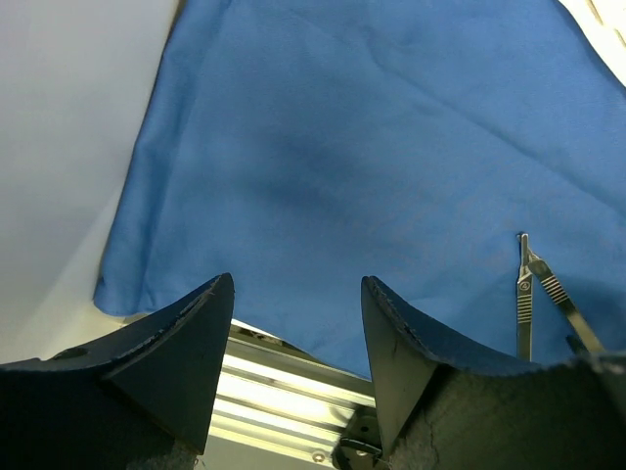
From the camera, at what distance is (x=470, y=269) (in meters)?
0.244

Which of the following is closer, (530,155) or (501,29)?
(501,29)

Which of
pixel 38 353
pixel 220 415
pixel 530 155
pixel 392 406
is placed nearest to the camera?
pixel 392 406

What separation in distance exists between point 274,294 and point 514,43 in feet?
0.640

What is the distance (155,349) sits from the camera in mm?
78

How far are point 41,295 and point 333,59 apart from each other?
174 millimetres

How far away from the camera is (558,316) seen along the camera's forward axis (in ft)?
0.844

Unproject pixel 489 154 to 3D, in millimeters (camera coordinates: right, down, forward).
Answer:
(100, -48, 214)

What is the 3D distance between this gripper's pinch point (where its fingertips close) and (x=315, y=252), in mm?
94

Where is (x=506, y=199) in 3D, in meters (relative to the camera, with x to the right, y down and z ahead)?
(0.115, -0.024, 0.224)

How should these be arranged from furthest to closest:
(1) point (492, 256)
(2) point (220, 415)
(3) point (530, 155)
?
(2) point (220, 415) → (1) point (492, 256) → (3) point (530, 155)

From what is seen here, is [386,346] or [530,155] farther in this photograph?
[530,155]

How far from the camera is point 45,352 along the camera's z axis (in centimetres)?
17.7

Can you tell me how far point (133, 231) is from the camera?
0.195 meters

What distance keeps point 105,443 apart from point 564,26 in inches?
9.60

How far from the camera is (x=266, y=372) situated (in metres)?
0.294

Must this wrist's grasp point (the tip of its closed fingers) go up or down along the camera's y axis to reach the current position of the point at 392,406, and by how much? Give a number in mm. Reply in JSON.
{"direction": "down", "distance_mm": 24}

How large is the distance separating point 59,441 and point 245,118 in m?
0.182

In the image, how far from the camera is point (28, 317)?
0.157 meters

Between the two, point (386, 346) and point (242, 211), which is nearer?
point (386, 346)

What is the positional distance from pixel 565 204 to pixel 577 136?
0.039 meters

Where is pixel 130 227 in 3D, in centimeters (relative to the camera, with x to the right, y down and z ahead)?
(-9.1, -0.6, 19.4)

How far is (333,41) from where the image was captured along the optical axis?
19.3cm

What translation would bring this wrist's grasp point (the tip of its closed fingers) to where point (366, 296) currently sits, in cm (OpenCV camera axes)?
(2.5, 0.4, -0.8)

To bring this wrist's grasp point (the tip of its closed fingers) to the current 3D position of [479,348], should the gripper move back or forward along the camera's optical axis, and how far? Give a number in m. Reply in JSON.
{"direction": "back", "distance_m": 0.069}

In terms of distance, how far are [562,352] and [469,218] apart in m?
0.131

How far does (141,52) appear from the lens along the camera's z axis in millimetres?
166
